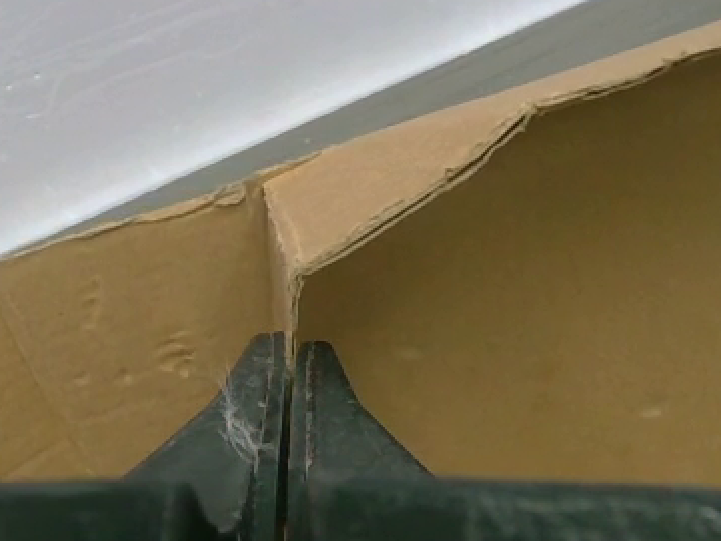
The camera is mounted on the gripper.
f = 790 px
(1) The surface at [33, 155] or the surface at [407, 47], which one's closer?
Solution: surface at [33, 155]
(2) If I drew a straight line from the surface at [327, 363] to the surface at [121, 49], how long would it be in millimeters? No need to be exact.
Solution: 386
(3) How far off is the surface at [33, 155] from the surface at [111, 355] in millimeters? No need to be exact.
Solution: 332
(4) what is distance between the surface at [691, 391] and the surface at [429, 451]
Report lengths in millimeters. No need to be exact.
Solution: 72
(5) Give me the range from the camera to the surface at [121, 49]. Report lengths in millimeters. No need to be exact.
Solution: 459
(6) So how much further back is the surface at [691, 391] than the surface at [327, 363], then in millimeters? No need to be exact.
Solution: 77
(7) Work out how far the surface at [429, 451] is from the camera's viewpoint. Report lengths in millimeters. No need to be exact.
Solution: 191
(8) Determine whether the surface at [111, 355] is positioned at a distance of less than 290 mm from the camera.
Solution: Yep
